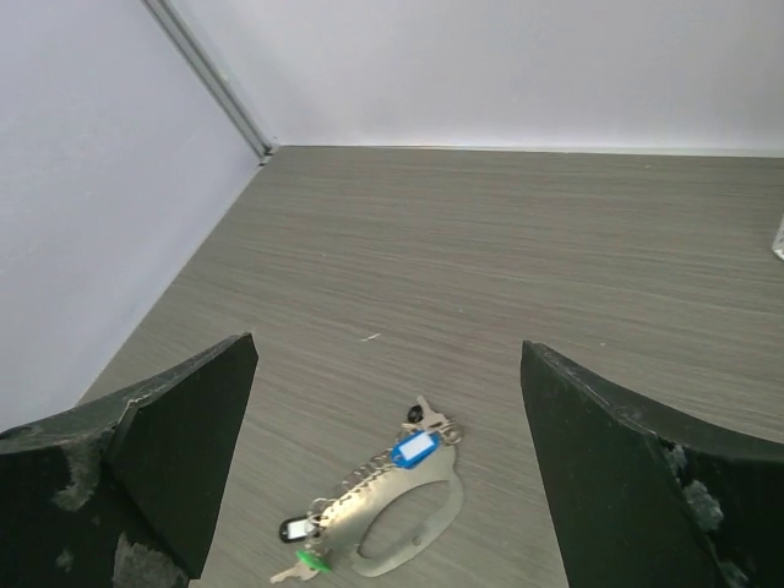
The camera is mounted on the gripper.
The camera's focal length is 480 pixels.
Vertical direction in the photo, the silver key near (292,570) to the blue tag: up.
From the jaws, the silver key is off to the left as seen in the photo.
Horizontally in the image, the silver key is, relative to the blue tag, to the left.
